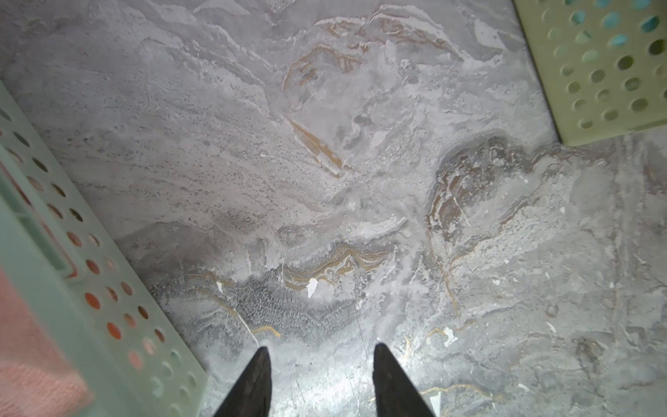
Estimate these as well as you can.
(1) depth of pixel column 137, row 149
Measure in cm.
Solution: Close to 15.6 cm.
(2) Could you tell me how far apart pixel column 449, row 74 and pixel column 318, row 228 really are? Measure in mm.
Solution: Roughly 165 mm in a straight line.
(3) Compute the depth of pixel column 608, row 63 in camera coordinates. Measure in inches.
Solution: Approximately 7.8 in.
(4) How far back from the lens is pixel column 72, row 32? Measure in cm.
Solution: Somewhere near 15.2 cm.
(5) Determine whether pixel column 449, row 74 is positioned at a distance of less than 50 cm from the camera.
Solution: Yes
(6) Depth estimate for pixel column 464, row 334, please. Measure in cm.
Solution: Around 20.5 cm.
